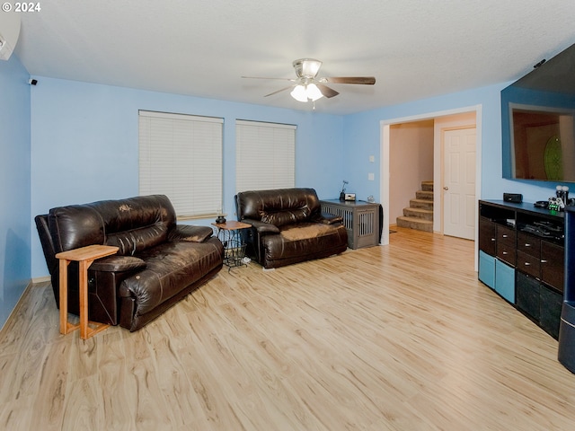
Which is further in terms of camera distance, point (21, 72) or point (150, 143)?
point (150, 143)

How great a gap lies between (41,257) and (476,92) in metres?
5.91

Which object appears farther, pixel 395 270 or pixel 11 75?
pixel 395 270

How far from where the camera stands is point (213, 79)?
148 inches

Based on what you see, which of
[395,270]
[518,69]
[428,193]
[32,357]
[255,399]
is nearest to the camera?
[255,399]

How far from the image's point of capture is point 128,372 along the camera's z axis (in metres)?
2.09

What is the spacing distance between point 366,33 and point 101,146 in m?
3.45

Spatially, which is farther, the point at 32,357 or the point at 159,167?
the point at 159,167

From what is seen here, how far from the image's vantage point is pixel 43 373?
2.05 metres

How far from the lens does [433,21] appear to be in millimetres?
2303

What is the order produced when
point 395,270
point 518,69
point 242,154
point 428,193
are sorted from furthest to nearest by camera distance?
point 428,193, point 242,154, point 395,270, point 518,69

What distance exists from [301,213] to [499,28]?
3.49m

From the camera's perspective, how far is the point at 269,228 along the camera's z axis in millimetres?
4250

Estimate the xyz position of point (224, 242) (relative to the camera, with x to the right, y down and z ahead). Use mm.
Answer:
(-1014, 438, 4969)

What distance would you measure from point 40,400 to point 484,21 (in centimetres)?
388

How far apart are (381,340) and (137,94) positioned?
4217 mm

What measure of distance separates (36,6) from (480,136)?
15.5 feet

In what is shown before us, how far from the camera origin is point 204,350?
2355 millimetres

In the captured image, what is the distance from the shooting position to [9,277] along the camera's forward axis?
2.82m

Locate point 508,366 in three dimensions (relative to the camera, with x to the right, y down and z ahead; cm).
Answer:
(151, 104, 213)

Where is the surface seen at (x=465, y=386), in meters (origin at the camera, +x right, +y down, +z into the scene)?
(1.11, 1.07, 1.94)

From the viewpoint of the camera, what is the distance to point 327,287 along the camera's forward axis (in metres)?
3.63

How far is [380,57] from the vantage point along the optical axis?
3.02 meters
